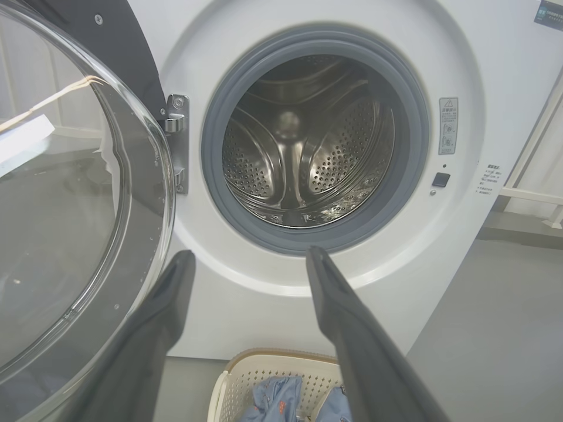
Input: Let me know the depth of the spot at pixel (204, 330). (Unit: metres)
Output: The camera is 0.534 metres from the spot at pixel (204, 330).
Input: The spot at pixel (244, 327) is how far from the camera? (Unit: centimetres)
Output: 53.9 centimetres from the camera.
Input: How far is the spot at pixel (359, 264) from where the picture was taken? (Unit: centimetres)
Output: 51.7 centimetres from the camera.
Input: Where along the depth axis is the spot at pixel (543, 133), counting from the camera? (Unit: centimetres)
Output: It's 115.8 centimetres away.
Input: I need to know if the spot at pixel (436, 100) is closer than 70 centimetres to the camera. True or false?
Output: true
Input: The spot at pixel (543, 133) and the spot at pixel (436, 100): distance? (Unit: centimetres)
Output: Just about 111.8 centimetres.
